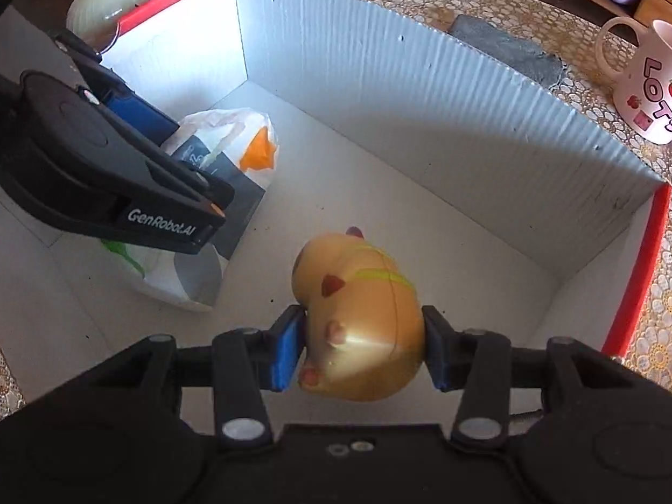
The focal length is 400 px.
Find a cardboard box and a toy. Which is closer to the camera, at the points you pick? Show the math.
Cardboard box: at (523, 223), depth ≈ 20.9 cm
Toy: at (364, 320), depth ≈ 11.2 cm
Compare the depths: 11.2 < 20.9
Closer: toy
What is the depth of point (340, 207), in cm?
23.9
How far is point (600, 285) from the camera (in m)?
0.145
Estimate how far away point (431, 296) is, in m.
0.214
